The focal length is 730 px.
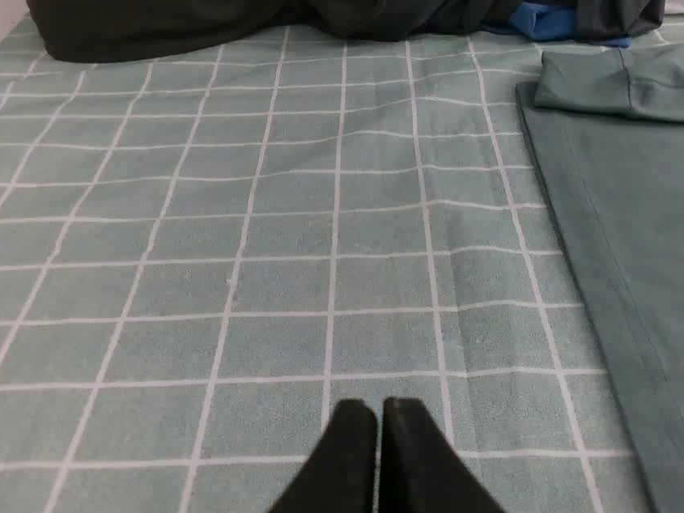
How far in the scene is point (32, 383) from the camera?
0.309 m

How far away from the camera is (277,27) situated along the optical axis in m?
0.606

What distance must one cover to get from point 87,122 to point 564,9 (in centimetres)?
34.8

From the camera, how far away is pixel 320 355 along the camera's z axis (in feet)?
1.017

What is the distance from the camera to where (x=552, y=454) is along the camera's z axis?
26.3 centimetres

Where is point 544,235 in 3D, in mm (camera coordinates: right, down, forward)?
(102, -10, 365)

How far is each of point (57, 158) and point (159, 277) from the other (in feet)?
0.481

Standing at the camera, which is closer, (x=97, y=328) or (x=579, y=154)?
(x=97, y=328)

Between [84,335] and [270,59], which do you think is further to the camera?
[270,59]

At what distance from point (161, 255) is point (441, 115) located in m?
0.204

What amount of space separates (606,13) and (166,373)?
0.412 meters

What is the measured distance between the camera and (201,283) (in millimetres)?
353

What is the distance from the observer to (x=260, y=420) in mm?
285

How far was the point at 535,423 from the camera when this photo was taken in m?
0.275

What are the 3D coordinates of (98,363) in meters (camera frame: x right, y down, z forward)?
(-0.104, 0.046, 0.315)

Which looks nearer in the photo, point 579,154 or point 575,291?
point 575,291

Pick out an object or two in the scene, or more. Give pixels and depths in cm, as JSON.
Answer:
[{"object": "hem", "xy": [596, 235], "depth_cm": 36.1}]

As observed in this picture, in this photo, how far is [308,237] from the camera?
377mm
